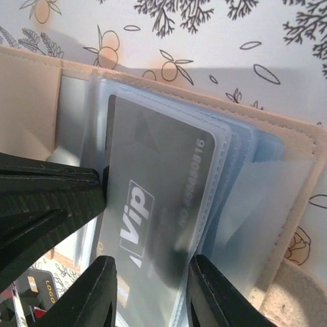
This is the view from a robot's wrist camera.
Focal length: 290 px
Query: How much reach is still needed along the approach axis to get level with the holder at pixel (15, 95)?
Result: About 7.2 cm, forward only.
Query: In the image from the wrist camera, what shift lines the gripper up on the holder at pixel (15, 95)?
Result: That's 7.0 cm left and 4.1 cm up.
